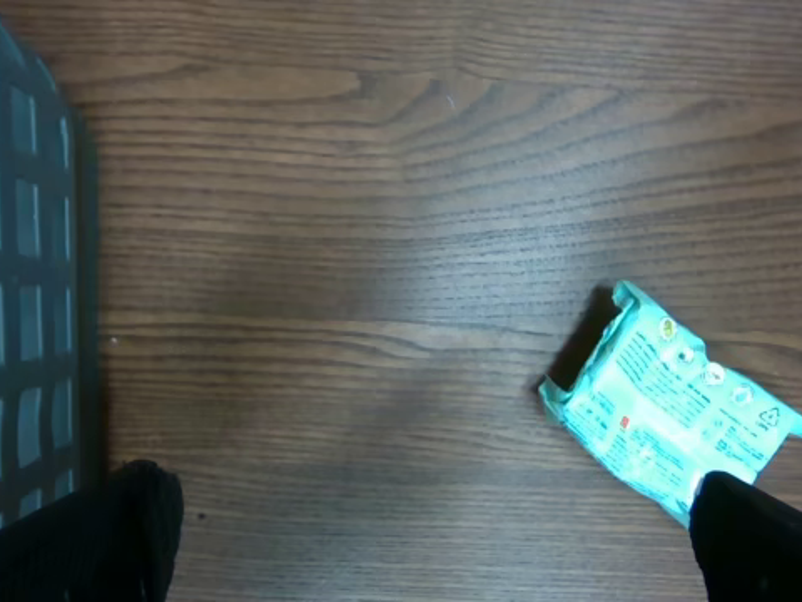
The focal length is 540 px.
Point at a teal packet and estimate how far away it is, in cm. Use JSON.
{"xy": [669, 417], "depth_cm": 25.0}
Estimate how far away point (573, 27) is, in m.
0.271
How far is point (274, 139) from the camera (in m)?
0.264
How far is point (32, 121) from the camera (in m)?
0.191
